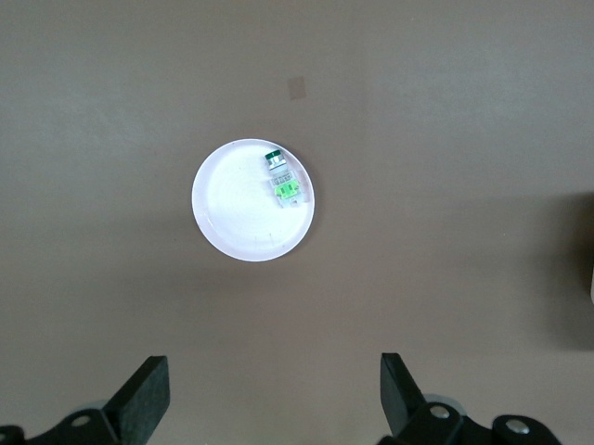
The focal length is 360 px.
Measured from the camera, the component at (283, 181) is 52.0 cm away.
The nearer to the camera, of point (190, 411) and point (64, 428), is point (64, 428).
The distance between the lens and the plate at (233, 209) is 55.5 cm.
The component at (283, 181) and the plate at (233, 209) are 9.4 cm apart.
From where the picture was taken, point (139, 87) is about 53.0 cm away.
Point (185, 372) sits 62.2 cm from the camera.
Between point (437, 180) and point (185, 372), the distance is 52.4 cm.
